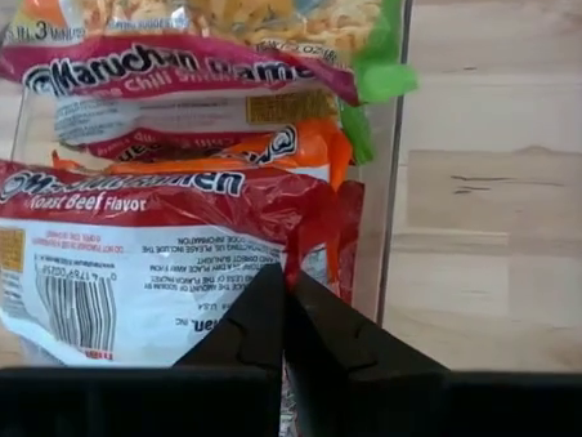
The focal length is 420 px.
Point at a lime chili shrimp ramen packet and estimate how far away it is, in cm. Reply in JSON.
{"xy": [120, 38], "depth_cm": 12.4}
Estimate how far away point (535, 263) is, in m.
0.217
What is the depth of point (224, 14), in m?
0.120
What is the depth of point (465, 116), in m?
0.233
